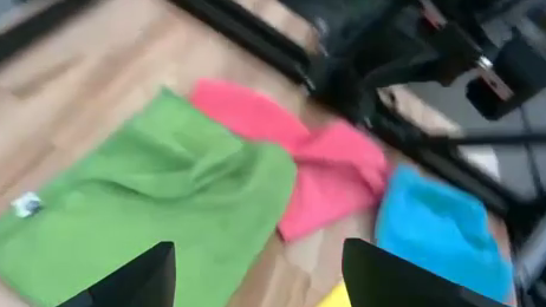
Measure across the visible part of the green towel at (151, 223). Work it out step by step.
Real size ≈ 19.9 cm
Edge pixels: (72, 167), (238, 284)
Apparent size = √((238 − 72)² + (284 − 167)²) = 203 px
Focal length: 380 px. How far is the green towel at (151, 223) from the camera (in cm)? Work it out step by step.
Depth = focal length × real size ÷ apparent size = 380 × 19.9 ÷ 203 = 37.3 cm
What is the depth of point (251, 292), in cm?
38.3
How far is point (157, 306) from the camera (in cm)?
8.7
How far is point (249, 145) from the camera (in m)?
0.465
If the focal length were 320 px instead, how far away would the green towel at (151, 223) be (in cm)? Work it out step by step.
Depth = focal length × real size ÷ apparent size = 320 × 19.9 ÷ 203 = 31.4 cm
